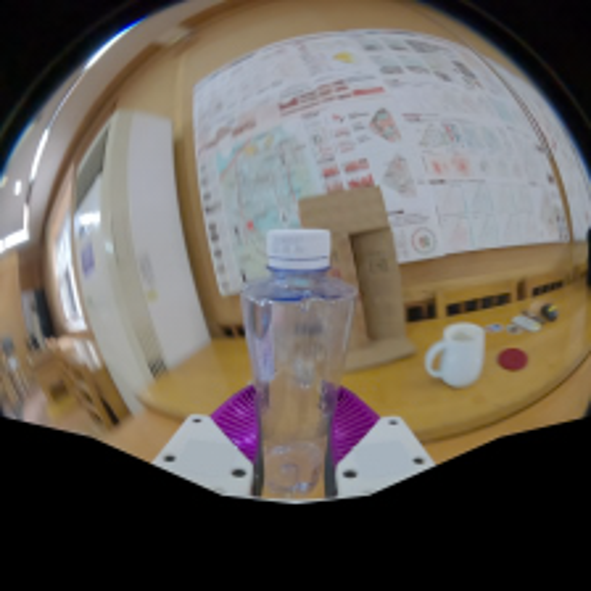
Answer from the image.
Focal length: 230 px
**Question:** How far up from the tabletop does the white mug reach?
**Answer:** About 9.7 cm

